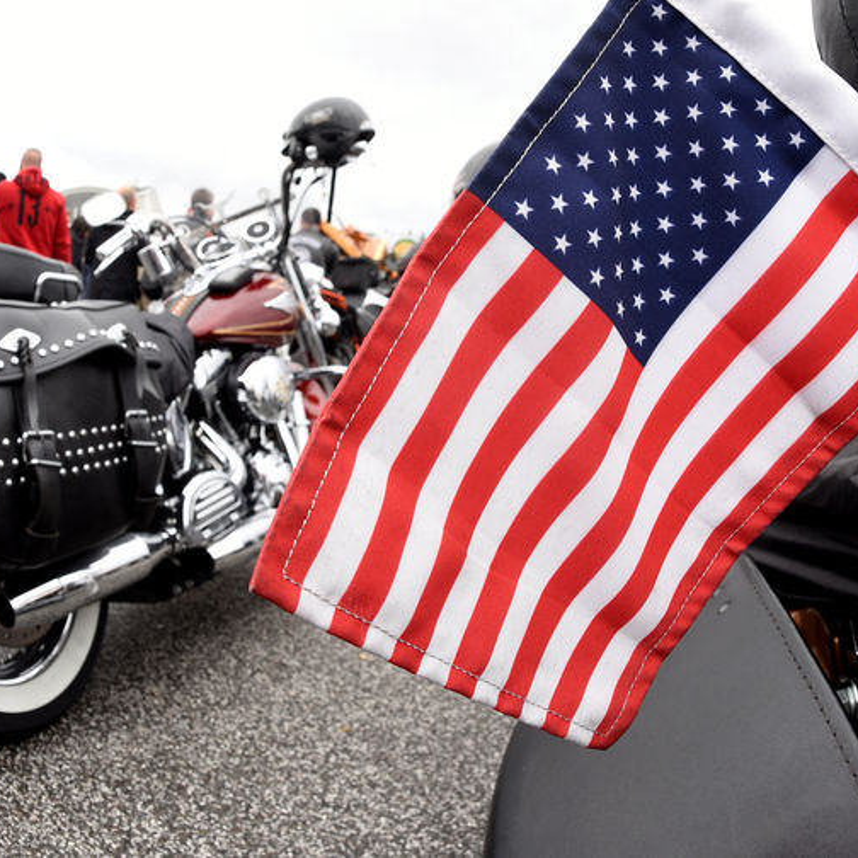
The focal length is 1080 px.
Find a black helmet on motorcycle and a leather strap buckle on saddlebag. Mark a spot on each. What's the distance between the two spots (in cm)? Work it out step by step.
Black helmet on motorcycle: pixel (327, 133), depth ≈ 257.6 cm
Leather strap buckle on saddlebag: pixel (143, 463), depth ≈ 178.2 cm
Difference in the image plane ≈ 76.5 cm
Depth difference = 257.6 - 178.2 = 79.4 cm
Distance = √(difference in the image plane² + depth difference²) = √(76.5² + 79.4²) = 110.3 cm
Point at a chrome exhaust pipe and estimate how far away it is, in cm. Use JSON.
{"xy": [120, 571], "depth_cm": 180.7}
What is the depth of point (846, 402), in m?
0.888
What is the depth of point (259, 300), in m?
2.482
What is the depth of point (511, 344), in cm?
90.7
